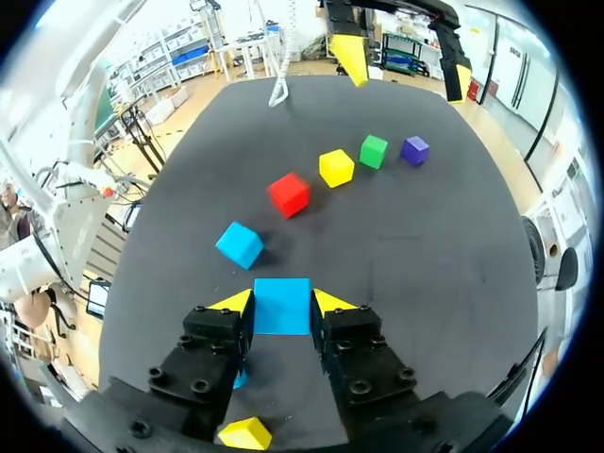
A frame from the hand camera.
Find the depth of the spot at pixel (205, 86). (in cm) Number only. 266.6
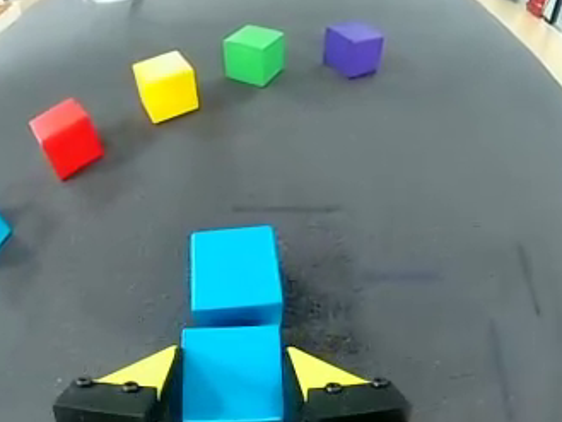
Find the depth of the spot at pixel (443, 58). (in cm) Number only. 27.9
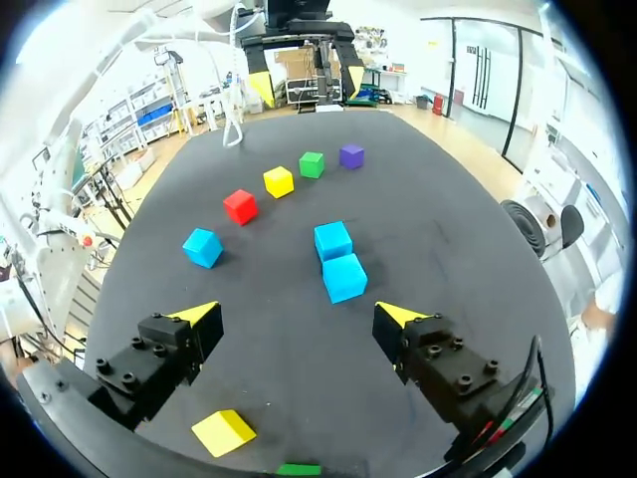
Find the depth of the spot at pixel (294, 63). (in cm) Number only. 285.4
